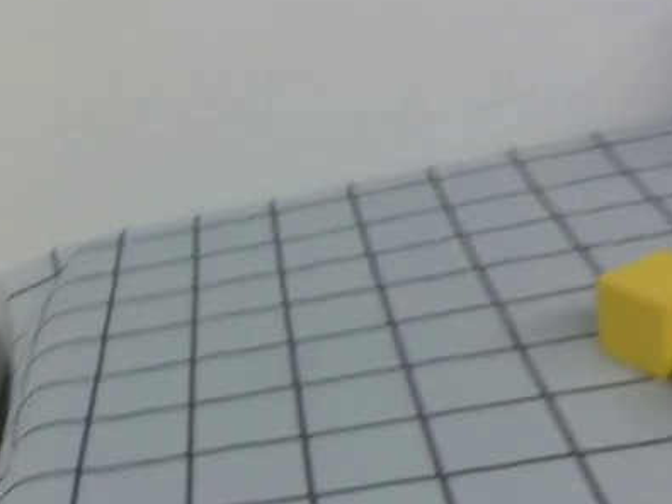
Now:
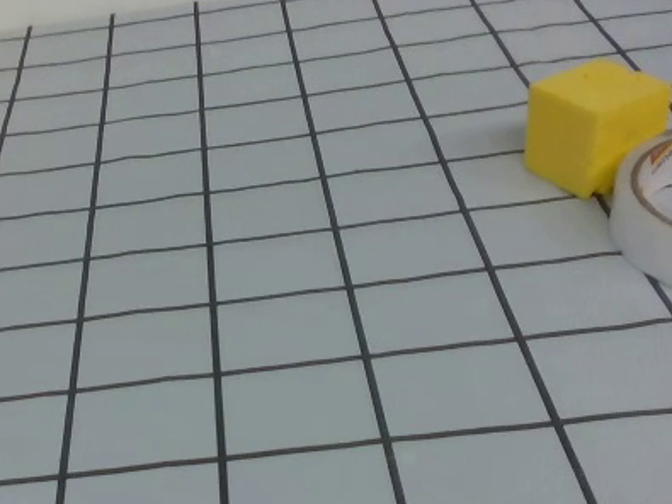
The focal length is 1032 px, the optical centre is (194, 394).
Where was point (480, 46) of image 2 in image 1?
[544, 232]
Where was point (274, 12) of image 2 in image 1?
[345, 208]
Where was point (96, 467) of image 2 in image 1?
out of view
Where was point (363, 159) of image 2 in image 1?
[443, 347]
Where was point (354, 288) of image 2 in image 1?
[447, 477]
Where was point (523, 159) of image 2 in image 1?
[597, 342]
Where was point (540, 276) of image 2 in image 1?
[626, 460]
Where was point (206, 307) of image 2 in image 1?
[307, 500]
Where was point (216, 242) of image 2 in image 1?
[311, 435]
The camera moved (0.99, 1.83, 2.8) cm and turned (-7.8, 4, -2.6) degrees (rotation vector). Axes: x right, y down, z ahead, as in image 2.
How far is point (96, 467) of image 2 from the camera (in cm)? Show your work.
Match in image 1: out of view, so can't triangulate
Depth by eye ≈ 30.6 cm
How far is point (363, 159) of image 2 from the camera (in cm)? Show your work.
Match in image 1: (443, 347)
Lens distortion: small
Corrected for the turn = (443, 347) rotated by (7.8, -4, 2.6) degrees = (376, 216)
Shift in y = 216 − 159 = 57 px
Pixels from centre = 216 − 394 = -178 px
Depth = (focal length × move down − pixels from centre × move ahead) / shift = (1032 × 1.83 − (-178) × 2.8) / 57 = (1888.56 − (-498.4)) / 57 = 2386.96 / 57 = 41.9 cm
